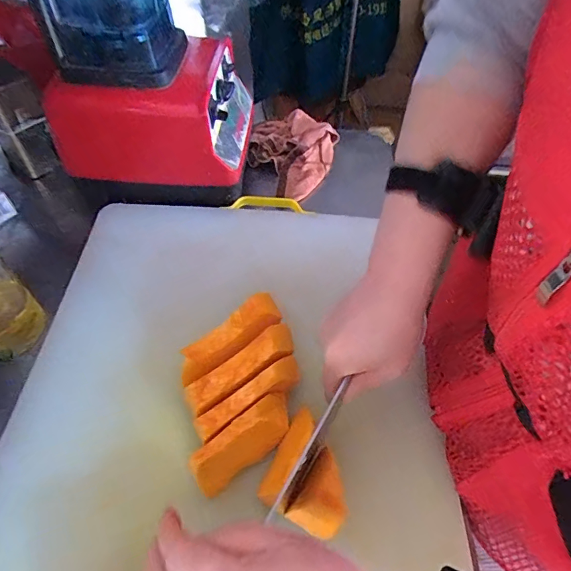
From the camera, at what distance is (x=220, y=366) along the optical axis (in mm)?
383

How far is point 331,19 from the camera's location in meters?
0.938

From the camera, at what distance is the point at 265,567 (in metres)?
0.224

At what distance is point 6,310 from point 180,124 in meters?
0.282

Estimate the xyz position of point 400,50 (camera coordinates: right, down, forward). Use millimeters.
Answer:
(295, -603, 1106)

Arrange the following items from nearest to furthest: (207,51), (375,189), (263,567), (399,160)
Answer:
1. (263,567)
2. (399,160)
3. (207,51)
4. (375,189)

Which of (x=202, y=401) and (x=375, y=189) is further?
(x=375, y=189)

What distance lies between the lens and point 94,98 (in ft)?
1.555

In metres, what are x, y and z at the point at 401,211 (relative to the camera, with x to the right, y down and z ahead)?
(0.085, -0.054, 0.313)

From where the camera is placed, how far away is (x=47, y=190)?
2.119 ft

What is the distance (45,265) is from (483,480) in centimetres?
57.1

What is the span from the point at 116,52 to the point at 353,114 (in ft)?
2.683

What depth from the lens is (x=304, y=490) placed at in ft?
1.071

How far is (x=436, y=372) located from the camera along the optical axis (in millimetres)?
374

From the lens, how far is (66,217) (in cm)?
64.8

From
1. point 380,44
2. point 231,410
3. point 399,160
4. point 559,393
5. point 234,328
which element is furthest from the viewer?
point 380,44

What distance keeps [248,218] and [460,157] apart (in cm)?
31.7

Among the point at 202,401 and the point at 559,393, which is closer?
the point at 559,393

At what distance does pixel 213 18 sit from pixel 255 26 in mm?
119

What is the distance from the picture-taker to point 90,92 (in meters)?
0.471

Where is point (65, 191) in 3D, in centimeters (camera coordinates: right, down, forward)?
(-33.3, -14.2, 65.8)

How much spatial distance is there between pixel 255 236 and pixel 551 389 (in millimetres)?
397

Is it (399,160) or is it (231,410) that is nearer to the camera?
(399,160)
